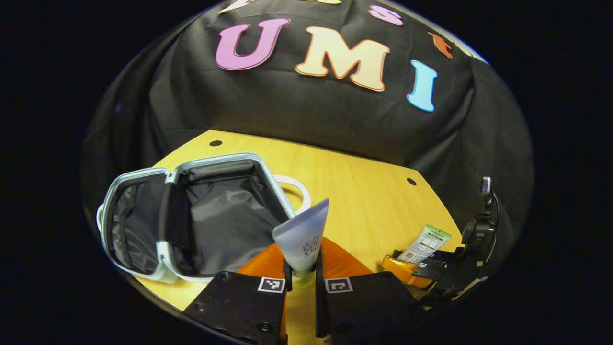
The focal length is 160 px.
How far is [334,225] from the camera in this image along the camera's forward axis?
1.087ft

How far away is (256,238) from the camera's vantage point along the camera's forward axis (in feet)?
0.812

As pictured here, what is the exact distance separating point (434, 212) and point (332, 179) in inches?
17.32

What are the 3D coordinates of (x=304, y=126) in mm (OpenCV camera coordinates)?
(-8, -220, 578)

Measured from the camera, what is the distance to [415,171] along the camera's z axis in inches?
26.19

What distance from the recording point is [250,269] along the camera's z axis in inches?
2.90

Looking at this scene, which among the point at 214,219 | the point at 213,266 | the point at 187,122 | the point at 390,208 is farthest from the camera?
the point at 187,122

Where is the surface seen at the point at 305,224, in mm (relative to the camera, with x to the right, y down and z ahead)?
(0, 26, 68)

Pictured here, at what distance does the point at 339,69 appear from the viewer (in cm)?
40.1

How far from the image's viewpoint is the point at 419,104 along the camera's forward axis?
1.435 ft

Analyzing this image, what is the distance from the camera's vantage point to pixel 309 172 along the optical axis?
19.25 inches

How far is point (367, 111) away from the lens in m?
0.500

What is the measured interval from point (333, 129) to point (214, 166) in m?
0.442

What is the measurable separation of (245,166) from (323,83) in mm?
412

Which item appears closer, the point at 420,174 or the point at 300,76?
the point at 300,76

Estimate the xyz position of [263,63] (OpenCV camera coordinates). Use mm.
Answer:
(-155, -459, 391)

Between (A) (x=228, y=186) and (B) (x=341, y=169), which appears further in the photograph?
(B) (x=341, y=169)

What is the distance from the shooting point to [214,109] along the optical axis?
534mm

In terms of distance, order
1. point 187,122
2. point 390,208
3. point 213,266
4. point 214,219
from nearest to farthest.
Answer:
point 213,266 → point 214,219 → point 390,208 → point 187,122

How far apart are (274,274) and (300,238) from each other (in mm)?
35

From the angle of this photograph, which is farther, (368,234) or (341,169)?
(341,169)

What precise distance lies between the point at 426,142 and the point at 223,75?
0.954m

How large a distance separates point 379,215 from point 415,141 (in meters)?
0.459
